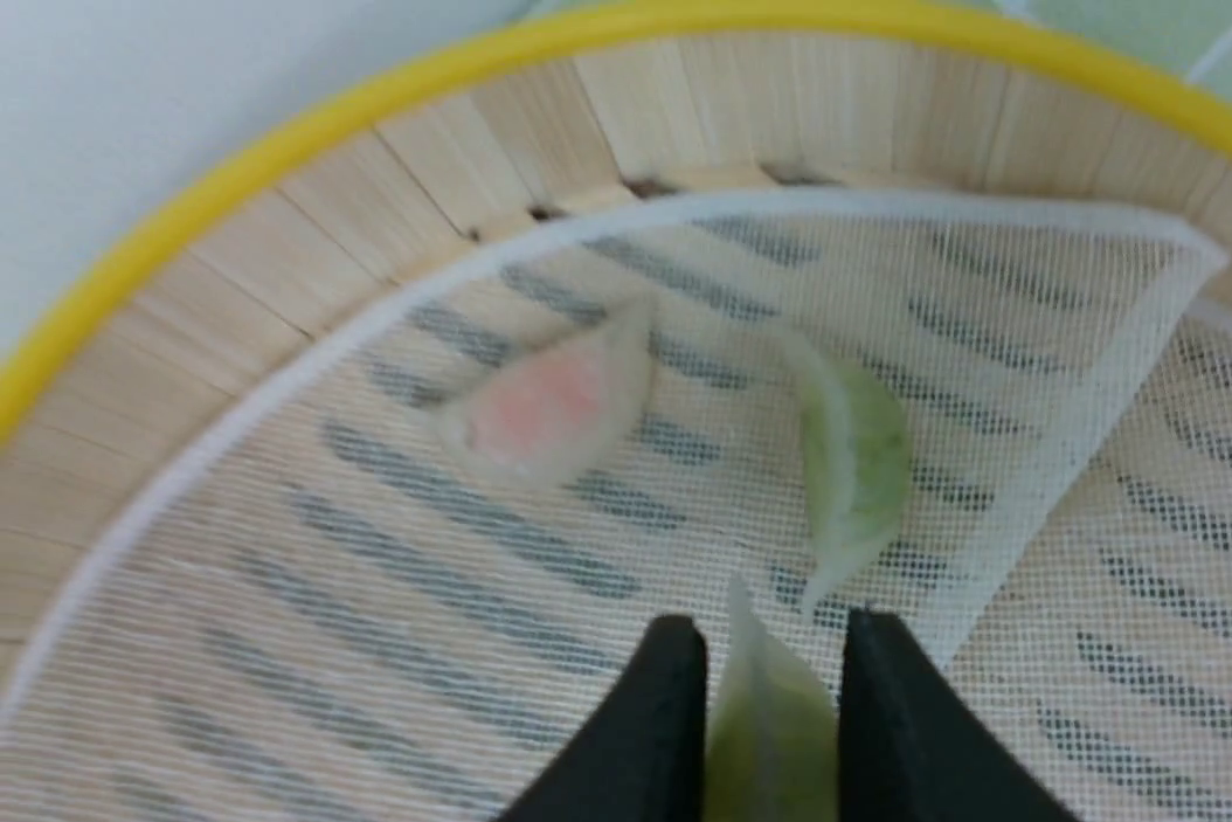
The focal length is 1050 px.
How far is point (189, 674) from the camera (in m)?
0.19
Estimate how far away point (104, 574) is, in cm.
19.1
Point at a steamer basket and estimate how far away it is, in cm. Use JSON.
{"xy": [724, 104], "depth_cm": 19.3}
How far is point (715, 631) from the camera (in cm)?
18.4
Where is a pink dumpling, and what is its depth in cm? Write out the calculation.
Pixel: (537, 411)
Opposite edges: (463, 461), (651, 367)
Apparent size = sqrt((651 - 463)**2 + (461 - 367)**2) = 210 px
Actual size ~ 3.9 cm
Depth = focal length * actual size / apparent size = 1050 * 3.9 / 210 = 19.5 cm
